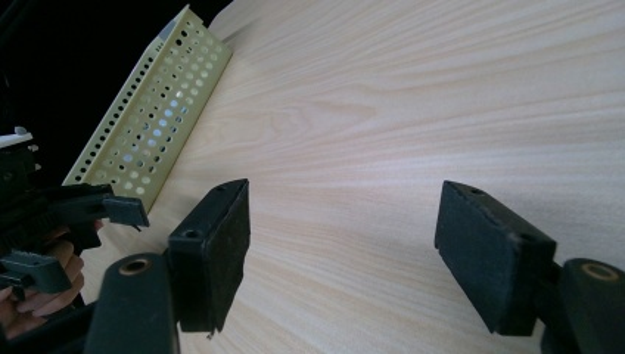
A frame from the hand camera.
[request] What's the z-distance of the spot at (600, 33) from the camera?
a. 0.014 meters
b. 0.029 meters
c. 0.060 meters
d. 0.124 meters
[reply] d.
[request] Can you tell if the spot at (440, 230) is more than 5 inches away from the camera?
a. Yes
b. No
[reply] b.
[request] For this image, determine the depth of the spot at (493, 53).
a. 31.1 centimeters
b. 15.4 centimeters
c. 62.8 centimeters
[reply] b.
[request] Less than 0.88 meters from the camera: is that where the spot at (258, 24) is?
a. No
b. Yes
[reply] b.
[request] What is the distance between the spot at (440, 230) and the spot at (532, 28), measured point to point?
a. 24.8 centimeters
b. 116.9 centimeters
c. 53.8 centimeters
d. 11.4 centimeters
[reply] d.
